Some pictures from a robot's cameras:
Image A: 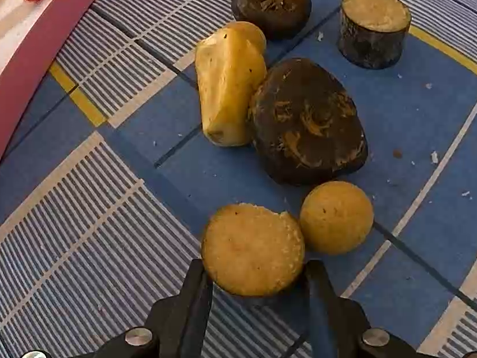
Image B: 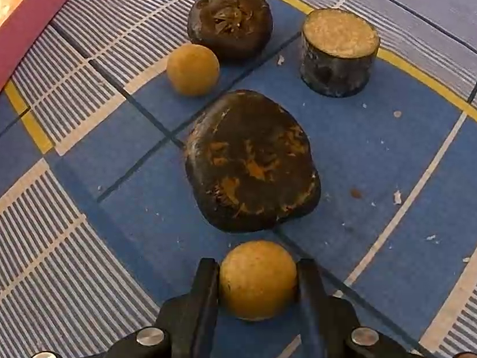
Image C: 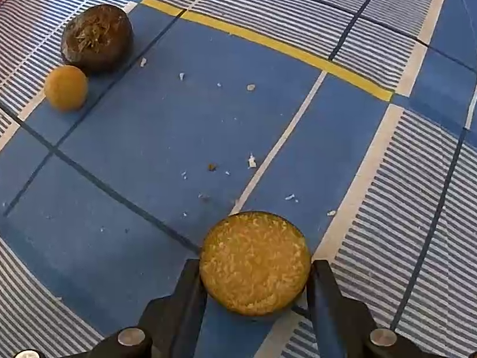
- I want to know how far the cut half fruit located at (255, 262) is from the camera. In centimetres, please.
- 10.6 centimeters
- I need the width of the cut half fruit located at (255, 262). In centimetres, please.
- 3.5 centimeters
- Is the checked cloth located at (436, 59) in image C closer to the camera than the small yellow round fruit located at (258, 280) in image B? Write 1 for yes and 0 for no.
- 0
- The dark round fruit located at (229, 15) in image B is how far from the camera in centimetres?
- 15.5 centimeters
